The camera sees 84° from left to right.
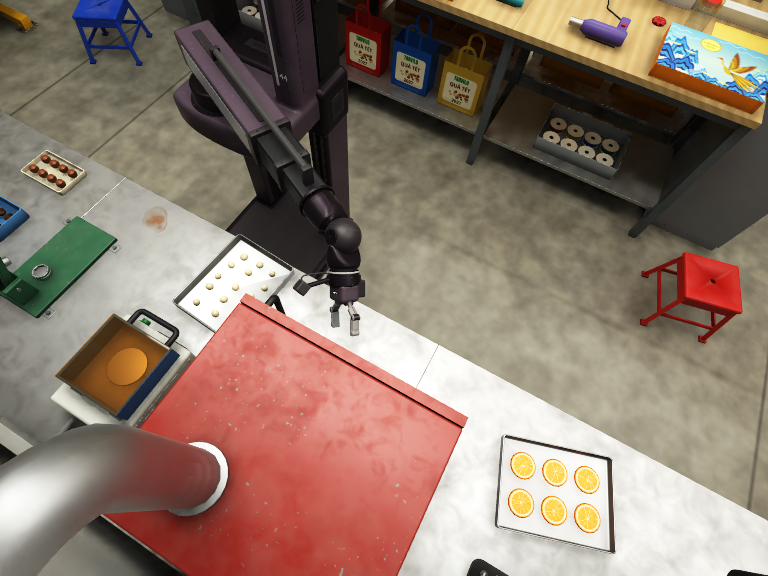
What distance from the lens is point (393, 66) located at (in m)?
2.373

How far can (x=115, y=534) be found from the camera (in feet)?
2.996

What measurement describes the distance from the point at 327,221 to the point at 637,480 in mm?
934

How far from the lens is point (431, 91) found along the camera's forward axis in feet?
8.069

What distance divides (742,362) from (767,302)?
414mm

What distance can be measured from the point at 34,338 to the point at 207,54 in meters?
0.825

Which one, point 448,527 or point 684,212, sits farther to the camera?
point 684,212

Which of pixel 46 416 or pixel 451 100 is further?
pixel 451 100

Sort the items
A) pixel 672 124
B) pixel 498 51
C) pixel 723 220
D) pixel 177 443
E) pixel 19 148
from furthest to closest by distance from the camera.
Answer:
pixel 498 51
pixel 672 124
pixel 723 220
pixel 19 148
pixel 177 443

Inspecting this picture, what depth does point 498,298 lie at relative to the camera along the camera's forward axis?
2113 mm

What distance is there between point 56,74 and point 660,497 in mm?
3624

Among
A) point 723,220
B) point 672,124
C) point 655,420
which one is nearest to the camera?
point 655,420

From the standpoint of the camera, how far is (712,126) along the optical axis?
80.71 inches

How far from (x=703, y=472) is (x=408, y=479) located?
1825mm

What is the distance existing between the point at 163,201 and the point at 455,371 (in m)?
0.988

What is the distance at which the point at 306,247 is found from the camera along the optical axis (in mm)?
1869

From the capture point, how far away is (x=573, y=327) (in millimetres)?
2066

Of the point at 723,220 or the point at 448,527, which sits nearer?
the point at 448,527

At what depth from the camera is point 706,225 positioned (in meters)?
2.204

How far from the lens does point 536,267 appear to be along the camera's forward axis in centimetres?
220.5

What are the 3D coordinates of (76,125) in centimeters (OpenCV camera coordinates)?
(-178.1, -94.1, 245.9)

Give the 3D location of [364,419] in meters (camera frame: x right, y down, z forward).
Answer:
(-0.031, 0.209, 0.675)

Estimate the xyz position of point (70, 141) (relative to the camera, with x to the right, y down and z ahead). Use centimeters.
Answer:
(-177.5, -83.0, 240.4)
